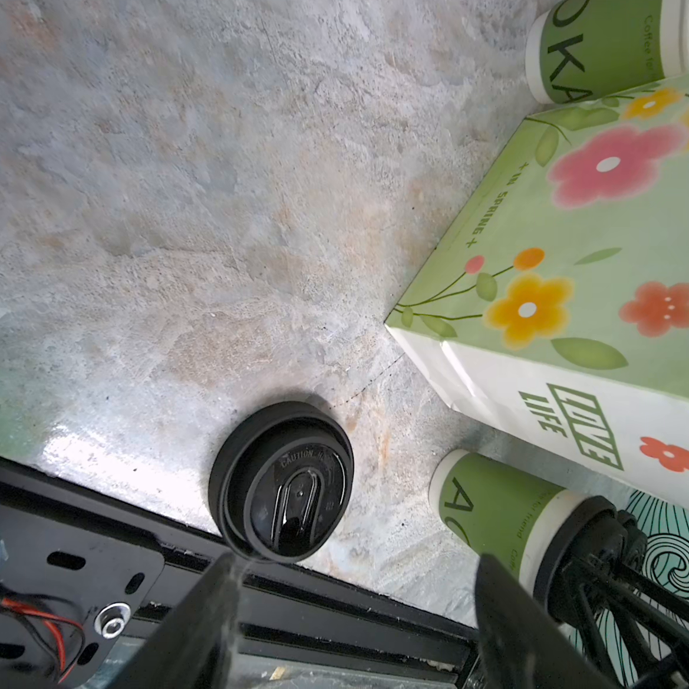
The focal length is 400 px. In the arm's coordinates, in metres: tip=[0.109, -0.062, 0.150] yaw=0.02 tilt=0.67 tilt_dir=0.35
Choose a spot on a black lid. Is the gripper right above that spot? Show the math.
Black lid: pixel (280, 481)
Going straight down, the gripper lands at: (190, 383)
Gap right in the image ≈ 0.035 m
Gap up in the image ≈ -0.054 m
Image right, in the arm's axes = (cos(yaw), sin(yaw)) = (cos(0.02), sin(0.02)) = (1.000, 0.020)
Image up, in the arm's axes = (-sin(yaw), cos(yaw)) = (-0.020, 1.000)
Move = gap right · image right + gap up · image up = 0.035 · (1.000, 0.020) + (-0.054) · (-0.020, 1.000) = (0.036, -0.053) m
Goal = tip + move = (0.109, -0.062) + (0.036, -0.053) = (0.145, -0.115) m
Length of the move = √(0.036² + (-0.053)²) = 0.064 m
Lined up (within 0.02 m)? 0.064 ≥ 0.02, so no
